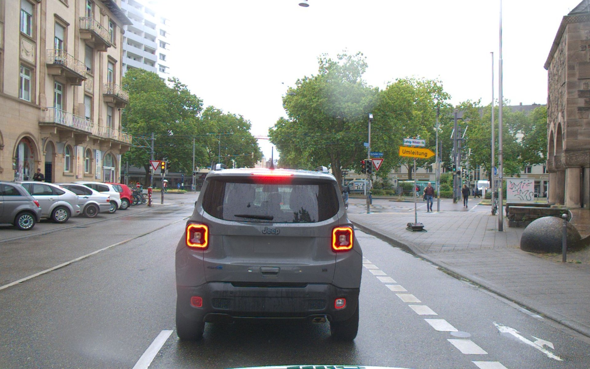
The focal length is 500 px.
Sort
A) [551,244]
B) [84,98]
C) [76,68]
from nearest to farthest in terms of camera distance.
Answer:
[551,244] < [76,68] < [84,98]

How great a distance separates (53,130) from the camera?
30.1 metres

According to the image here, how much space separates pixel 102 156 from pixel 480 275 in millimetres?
37293

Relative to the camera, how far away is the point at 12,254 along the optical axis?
11403mm

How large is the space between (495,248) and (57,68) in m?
28.5

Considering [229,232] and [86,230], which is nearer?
[229,232]

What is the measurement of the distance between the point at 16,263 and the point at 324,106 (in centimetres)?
6308

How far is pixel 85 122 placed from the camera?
35687mm

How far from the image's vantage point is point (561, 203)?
63.7 feet

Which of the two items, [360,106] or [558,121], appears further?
[360,106]

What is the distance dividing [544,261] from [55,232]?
15.0 m

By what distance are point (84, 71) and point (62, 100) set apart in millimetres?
2535

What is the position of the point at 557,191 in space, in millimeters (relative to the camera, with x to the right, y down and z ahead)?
(10121, 385, 19482)

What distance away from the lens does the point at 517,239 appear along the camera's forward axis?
13.2 m

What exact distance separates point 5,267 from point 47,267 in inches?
30.7

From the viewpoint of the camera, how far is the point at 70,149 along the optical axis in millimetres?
34648

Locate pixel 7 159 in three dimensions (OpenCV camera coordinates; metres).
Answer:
(-15.44, -1.12, 26.18)

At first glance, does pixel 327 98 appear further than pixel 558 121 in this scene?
Yes

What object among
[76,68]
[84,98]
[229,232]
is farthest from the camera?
[84,98]

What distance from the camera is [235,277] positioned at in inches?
168

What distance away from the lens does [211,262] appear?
432cm

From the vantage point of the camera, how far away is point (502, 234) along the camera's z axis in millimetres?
14636

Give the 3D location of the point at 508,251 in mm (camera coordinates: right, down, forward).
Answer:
(4782, 1519, 11377)
